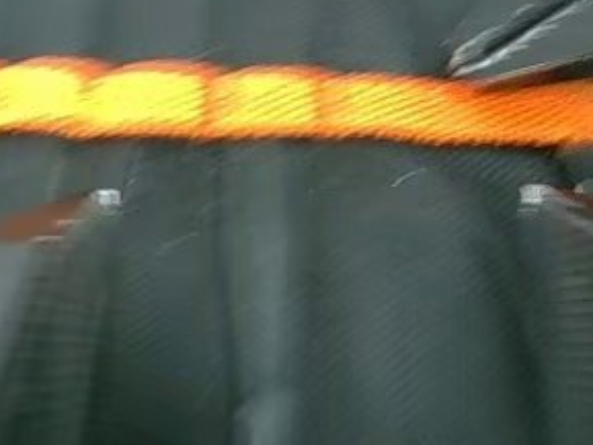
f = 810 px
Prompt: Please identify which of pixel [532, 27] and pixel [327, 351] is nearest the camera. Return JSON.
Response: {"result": "pixel [327, 351]"}

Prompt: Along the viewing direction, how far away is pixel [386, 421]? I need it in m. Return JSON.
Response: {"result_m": 0.092}

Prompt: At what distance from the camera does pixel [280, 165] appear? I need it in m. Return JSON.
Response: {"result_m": 0.104}

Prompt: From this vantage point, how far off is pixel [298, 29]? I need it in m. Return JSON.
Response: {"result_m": 0.111}

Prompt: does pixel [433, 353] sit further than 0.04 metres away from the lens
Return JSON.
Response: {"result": true}

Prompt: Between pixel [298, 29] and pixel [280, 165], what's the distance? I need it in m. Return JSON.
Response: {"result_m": 0.021}

